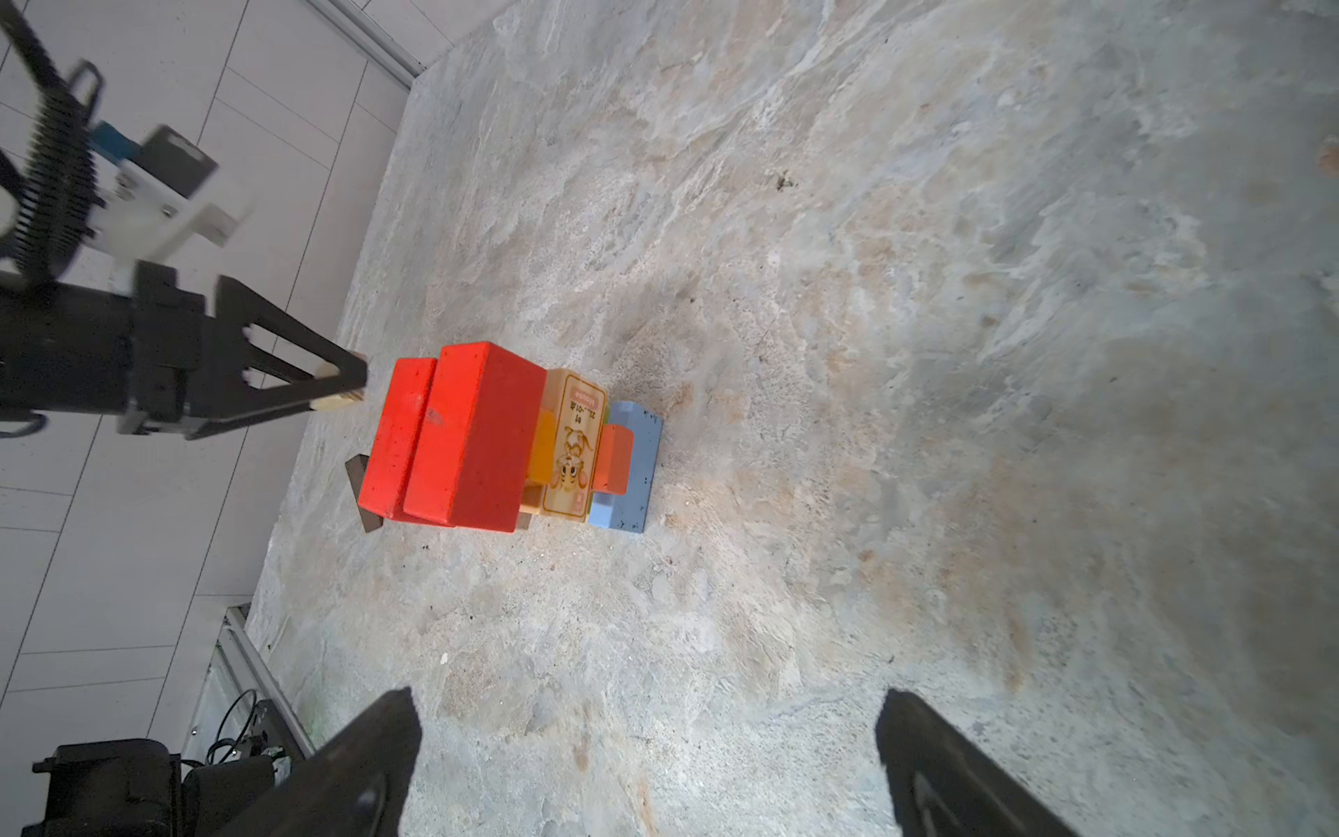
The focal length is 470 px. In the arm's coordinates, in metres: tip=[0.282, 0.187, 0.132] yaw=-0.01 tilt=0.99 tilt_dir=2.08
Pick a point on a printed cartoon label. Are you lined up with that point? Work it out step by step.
Printed cartoon label: pixel (583, 399)
Where the gripper would land if lowered vertically: (821, 676)
Offset right in the picture ~ -0.072 m
Offset up in the picture ~ 0.107 m
Picture right, in the arm's axes = (cos(yaw), sin(yaw)) = (cos(-0.01), sin(-0.01)) = (1.000, -0.010)
Picture up, in the arm's axes = (-sin(yaw), cos(yaw)) = (0.010, 1.000)
Move = offset right * picture right + offset up * picture up = -0.072 * (1.000, -0.010) + 0.107 * (0.010, 1.000) = (-0.071, 0.108) m
New position = tip + move = (0.282, 0.187) + (-0.071, 0.108) = (0.211, 0.295) m
Distance to move = sqrt((-0.071)**2 + 0.108**2) = 0.129 m
Lined up (within 0.02 m)? 0.129 >= 0.02, so no
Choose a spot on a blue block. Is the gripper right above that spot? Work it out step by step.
Blue block: pixel (616, 513)
Where the gripper would land if lowered vertically: (821, 676)
Offset right in the picture ~ -0.082 m
Offset up in the picture ~ 0.067 m
Picture right, in the arm's axes = (cos(yaw), sin(yaw)) = (cos(-0.01), sin(-0.01)) = (1.000, -0.010)
Picture up, in the arm's axes = (-sin(yaw), cos(yaw)) = (0.010, 1.000)
Move = offset right * picture right + offset up * picture up = -0.082 * (1.000, -0.010) + 0.067 * (0.010, 1.000) = (-0.081, 0.068) m
New position = tip + move = (0.282, 0.187) + (-0.081, 0.068) = (0.201, 0.255) m
Distance to move = sqrt((-0.081)**2 + 0.068**2) = 0.106 m
Lined up (within 0.02 m)? 0.106 >= 0.02, so no
